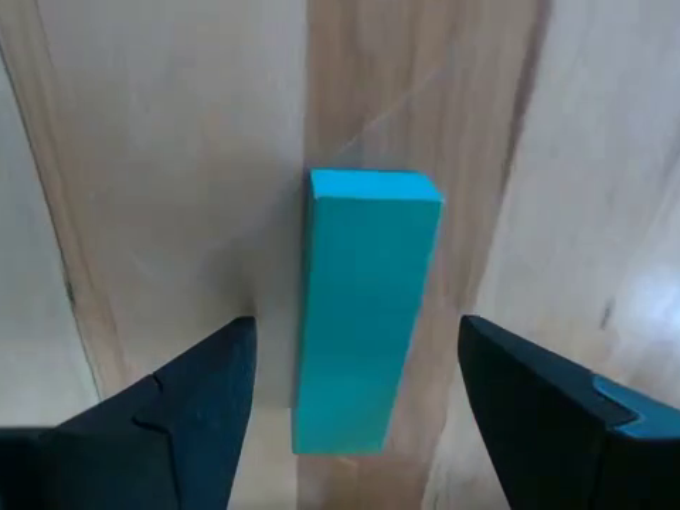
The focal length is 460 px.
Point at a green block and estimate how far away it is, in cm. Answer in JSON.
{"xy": [374, 210], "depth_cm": 8.5}
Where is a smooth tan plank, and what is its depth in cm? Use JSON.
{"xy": [626, 262], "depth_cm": 11.7}
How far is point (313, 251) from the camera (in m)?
0.088
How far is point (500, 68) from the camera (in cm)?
8.9
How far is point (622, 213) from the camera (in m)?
0.109
